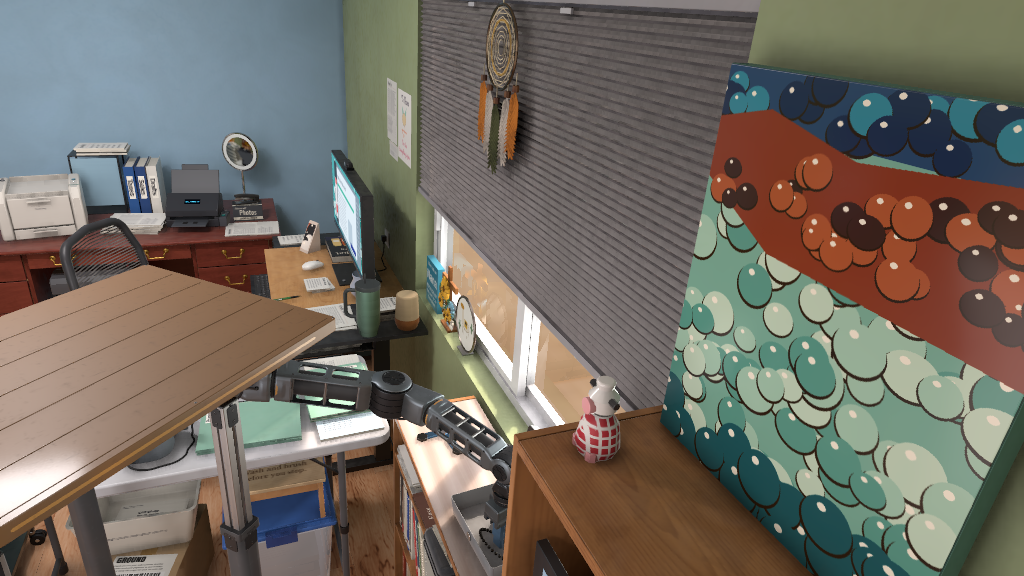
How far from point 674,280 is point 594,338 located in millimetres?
328

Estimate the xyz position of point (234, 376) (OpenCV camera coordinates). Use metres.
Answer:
(-0.510, 0.162, 1.155)

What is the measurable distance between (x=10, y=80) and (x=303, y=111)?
1522mm

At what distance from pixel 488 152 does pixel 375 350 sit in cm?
124.4

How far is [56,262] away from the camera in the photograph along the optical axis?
3.155m

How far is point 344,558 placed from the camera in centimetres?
221.4

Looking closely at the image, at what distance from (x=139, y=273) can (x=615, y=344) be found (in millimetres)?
1151

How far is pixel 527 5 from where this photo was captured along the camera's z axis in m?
1.520

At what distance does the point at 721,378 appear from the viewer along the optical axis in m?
0.898

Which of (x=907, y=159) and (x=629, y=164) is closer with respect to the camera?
(x=907, y=159)

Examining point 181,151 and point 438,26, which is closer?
point 438,26

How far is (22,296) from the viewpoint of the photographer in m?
3.158

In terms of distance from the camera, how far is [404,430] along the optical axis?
1.917 meters

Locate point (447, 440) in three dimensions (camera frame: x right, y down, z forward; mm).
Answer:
(-154, 365, 1504)

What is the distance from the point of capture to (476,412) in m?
2.029

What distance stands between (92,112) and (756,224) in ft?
13.221

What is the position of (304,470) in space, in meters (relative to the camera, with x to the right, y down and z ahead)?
(-0.709, 0.624, 2.149)

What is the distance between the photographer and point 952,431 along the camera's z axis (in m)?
0.600

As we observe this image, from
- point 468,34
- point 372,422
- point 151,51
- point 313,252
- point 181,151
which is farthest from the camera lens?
point 181,151

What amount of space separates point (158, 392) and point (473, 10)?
134.2 cm

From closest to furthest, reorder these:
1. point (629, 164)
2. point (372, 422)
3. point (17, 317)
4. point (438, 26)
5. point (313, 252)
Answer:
point (629, 164), point (17, 317), point (372, 422), point (438, 26), point (313, 252)

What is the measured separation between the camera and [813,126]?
0.713 m

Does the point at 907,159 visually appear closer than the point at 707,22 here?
Yes
